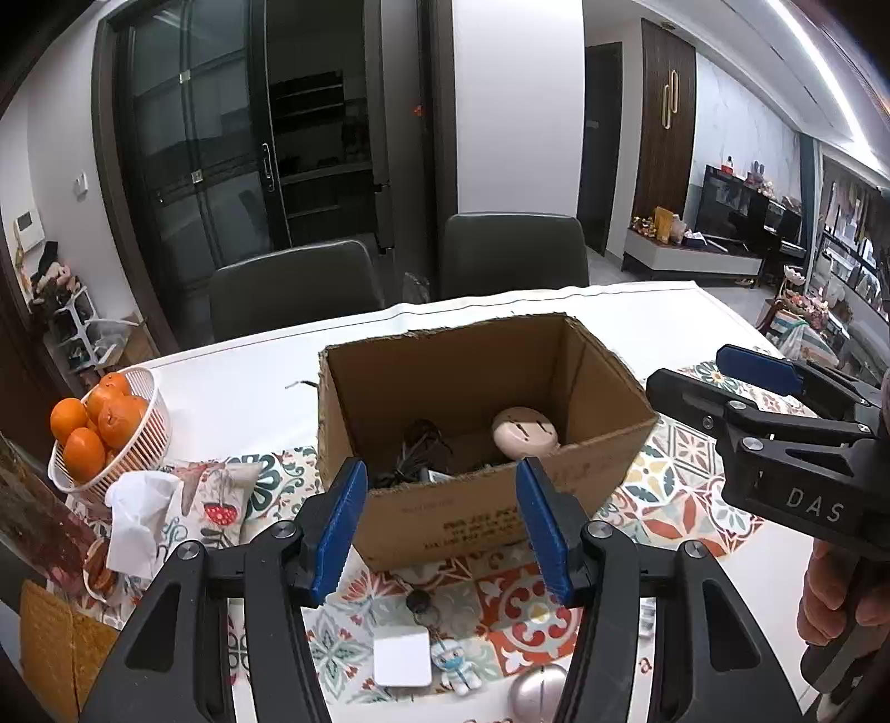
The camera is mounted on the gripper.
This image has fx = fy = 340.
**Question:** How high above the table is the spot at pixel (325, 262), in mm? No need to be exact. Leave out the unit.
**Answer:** 81

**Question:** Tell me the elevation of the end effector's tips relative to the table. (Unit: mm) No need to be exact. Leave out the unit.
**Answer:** 199

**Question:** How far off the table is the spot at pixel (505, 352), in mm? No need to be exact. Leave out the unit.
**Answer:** 115

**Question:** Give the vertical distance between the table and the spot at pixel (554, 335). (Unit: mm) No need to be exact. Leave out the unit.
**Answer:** 127

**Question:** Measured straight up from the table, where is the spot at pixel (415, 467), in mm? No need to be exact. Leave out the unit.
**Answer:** 50

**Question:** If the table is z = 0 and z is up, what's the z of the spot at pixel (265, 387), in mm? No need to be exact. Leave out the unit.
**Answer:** 0

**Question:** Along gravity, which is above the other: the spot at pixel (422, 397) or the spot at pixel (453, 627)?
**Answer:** spot at pixel (422, 397)

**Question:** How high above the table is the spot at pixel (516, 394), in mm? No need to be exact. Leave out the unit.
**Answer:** 56

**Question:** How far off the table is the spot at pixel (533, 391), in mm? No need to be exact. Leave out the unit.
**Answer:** 56

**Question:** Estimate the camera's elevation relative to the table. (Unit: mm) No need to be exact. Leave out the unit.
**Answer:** 311

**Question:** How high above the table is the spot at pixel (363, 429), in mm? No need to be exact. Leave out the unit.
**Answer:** 47

